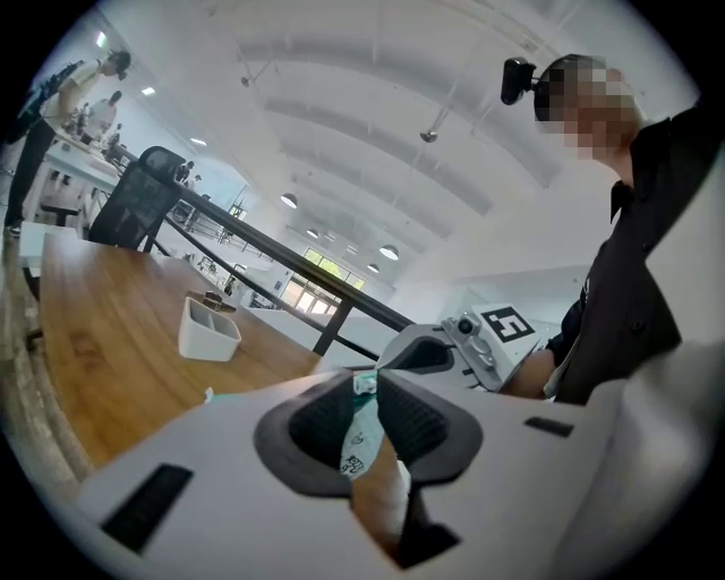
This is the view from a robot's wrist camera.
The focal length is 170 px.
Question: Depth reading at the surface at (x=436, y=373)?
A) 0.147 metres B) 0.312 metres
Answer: A

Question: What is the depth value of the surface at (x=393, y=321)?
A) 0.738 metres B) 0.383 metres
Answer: A

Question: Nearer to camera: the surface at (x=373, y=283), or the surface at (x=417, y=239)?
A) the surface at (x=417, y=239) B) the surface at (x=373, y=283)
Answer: A

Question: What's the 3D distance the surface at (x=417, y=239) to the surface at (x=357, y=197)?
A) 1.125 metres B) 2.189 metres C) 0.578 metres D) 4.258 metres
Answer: B

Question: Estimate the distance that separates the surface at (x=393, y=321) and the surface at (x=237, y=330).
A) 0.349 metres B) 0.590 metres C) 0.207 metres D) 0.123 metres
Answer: B

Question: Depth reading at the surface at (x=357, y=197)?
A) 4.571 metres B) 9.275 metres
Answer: A

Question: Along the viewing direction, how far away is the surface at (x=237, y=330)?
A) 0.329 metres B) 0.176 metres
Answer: A

